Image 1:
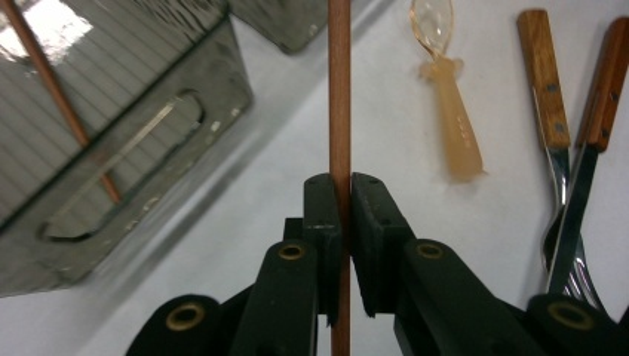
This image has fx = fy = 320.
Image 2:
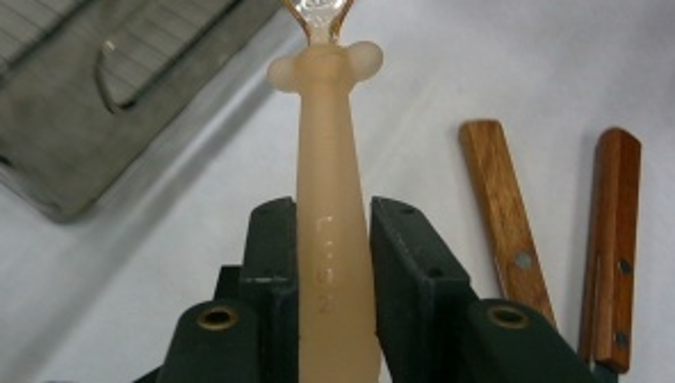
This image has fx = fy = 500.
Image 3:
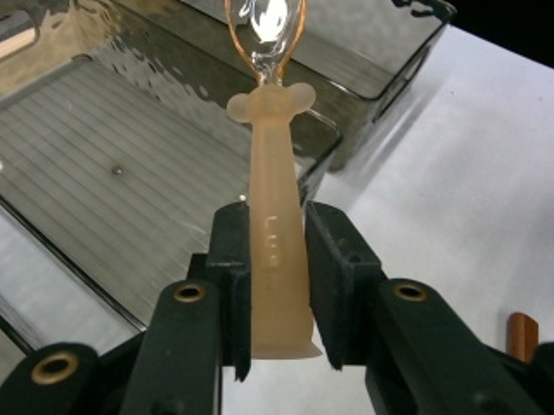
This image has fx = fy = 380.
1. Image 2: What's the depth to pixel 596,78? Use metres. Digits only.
0.241
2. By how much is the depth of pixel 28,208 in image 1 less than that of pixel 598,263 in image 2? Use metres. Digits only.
0.077
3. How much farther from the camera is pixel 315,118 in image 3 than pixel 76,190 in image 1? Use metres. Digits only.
0.103
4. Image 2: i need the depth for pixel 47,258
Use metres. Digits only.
0.162
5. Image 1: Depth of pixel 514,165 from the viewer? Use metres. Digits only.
0.195
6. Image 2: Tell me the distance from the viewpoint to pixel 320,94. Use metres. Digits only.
0.096
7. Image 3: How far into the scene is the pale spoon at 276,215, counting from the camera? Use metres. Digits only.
0.088
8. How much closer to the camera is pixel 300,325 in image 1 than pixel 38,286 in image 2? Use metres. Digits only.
0.107
